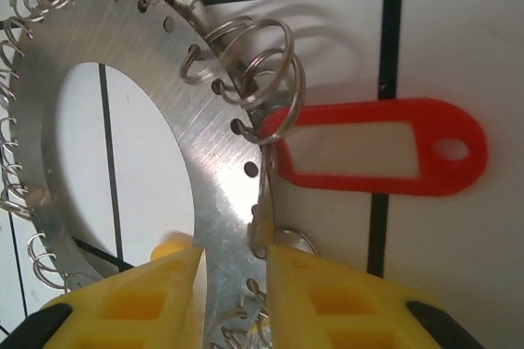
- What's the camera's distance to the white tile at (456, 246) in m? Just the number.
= 0.077
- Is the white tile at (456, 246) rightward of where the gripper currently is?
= Yes.
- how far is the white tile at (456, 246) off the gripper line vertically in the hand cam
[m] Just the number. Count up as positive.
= 0.016
